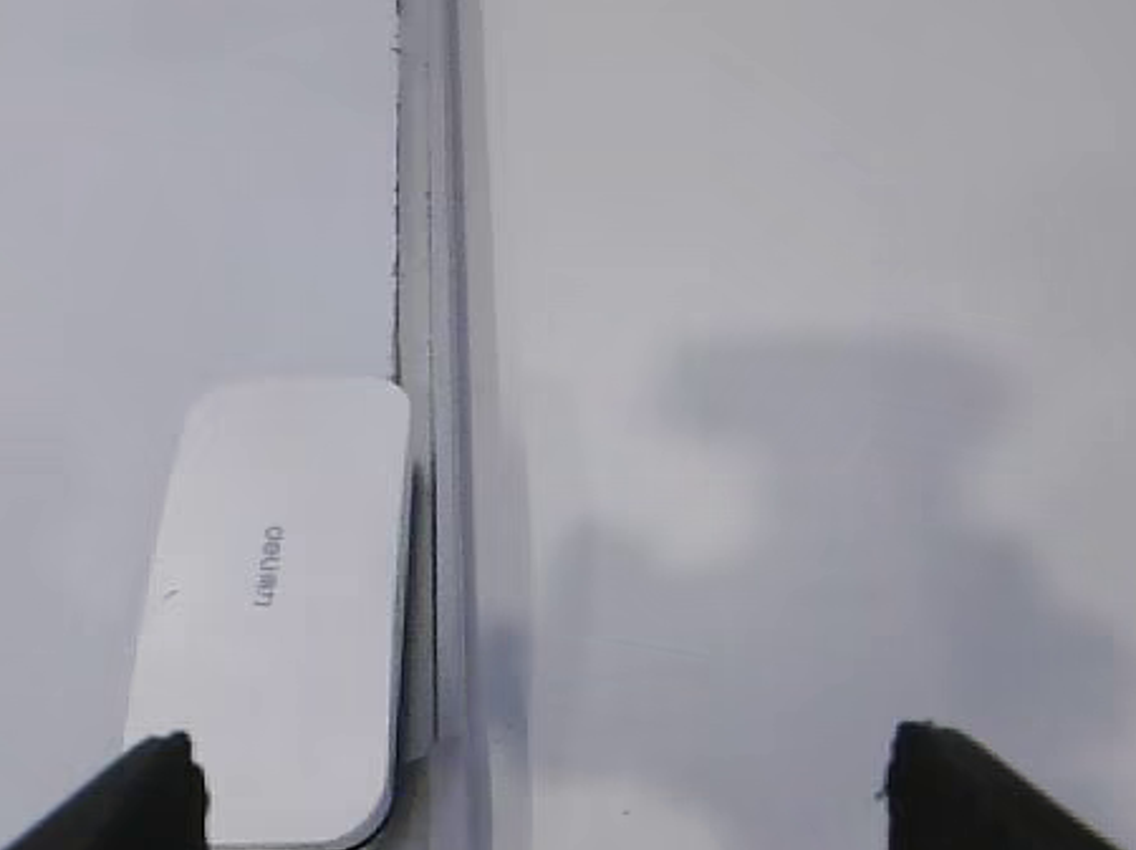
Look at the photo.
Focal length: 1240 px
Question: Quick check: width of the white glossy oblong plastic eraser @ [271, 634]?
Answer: around 63 mm

